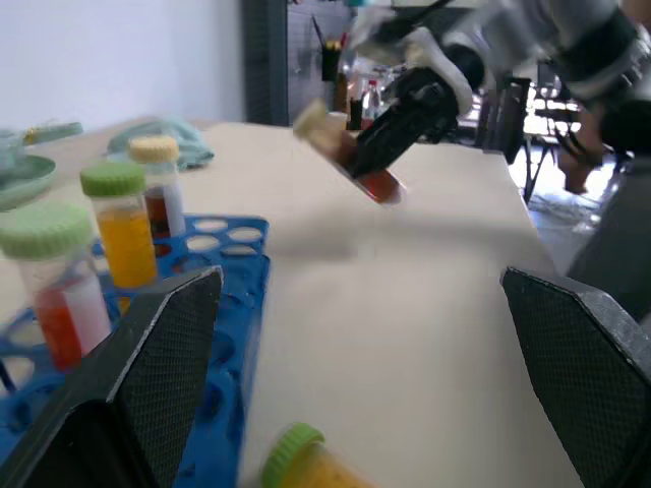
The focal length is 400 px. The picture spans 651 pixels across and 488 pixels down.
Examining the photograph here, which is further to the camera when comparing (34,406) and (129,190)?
(129,190)

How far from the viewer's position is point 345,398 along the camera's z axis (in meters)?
0.233

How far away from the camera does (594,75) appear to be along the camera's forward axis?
13.39 inches

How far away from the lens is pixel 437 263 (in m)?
0.375

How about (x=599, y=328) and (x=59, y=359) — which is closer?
(x=599, y=328)

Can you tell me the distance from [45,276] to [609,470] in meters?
0.193

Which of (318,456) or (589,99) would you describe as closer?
(318,456)

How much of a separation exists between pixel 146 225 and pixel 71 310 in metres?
0.082

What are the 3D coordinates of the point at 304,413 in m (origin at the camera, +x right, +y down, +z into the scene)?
(-0.013, 0.092, 0.223)

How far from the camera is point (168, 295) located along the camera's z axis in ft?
0.240

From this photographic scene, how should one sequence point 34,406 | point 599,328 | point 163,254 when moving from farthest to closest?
point 163,254, point 34,406, point 599,328

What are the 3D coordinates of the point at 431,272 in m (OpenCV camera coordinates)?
(0.094, 0.022, 0.360)

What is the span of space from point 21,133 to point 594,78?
2.101 feet

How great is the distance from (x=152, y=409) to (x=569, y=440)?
74 mm

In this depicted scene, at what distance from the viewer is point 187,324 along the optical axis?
0.261 feet

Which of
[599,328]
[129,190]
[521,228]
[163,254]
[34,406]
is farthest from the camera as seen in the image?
[521,228]

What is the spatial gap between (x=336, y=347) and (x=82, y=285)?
0.157 m

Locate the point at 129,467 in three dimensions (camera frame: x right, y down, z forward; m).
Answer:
(-0.030, 0.033, 0.060)

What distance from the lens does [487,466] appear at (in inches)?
7.78

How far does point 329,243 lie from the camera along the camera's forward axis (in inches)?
15.75

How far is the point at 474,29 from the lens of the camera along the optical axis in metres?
0.312

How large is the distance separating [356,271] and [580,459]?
28.7cm

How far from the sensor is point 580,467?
7.0cm
